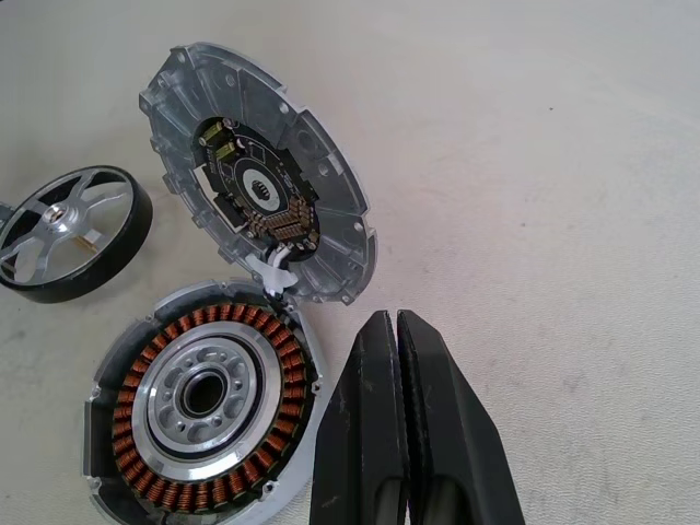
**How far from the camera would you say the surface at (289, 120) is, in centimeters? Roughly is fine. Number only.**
10

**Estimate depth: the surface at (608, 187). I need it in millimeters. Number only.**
196

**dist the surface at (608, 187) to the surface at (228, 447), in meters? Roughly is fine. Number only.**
0.19

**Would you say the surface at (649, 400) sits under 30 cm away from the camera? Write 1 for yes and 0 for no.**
1

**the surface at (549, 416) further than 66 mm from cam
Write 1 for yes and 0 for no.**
1

